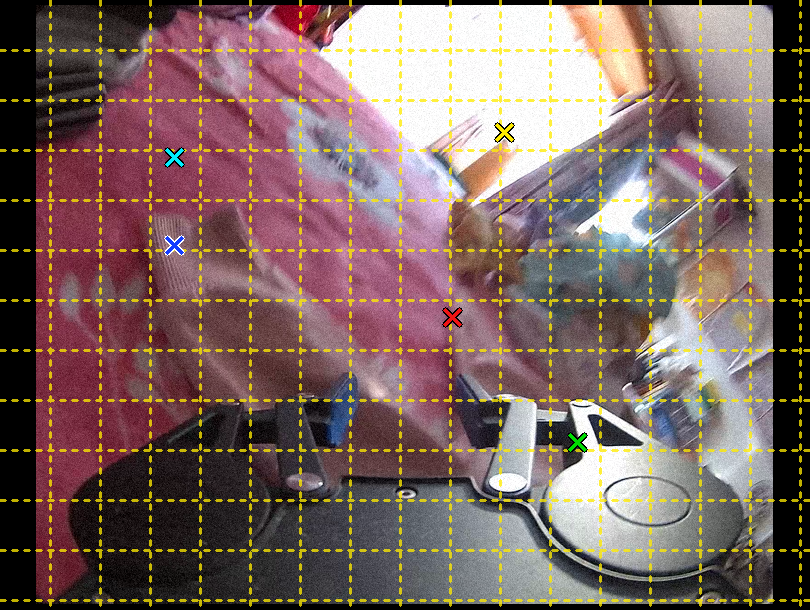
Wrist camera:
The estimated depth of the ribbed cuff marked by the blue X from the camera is 0.123 meters.
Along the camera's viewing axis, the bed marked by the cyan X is 0.146 meters out.
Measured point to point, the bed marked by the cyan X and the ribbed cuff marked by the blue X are 0.066 meters apart.
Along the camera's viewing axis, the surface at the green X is 0.074 meters out.
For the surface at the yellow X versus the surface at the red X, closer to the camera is the surface at the red X.
